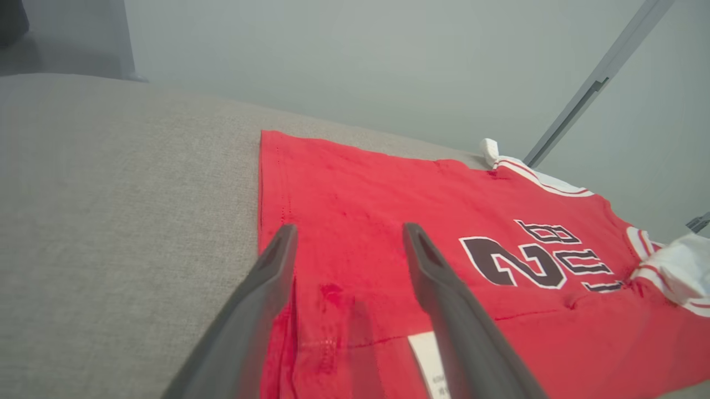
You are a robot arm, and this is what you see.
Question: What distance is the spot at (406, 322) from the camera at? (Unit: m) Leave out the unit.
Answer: 0.144

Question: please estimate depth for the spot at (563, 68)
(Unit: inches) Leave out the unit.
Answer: 22.7

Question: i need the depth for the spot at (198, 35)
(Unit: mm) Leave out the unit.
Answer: 455

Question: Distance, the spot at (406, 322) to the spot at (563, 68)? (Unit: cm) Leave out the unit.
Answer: 70.0

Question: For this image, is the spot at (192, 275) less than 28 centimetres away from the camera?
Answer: Yep

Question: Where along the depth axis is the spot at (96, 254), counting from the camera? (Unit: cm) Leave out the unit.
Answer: 13.3

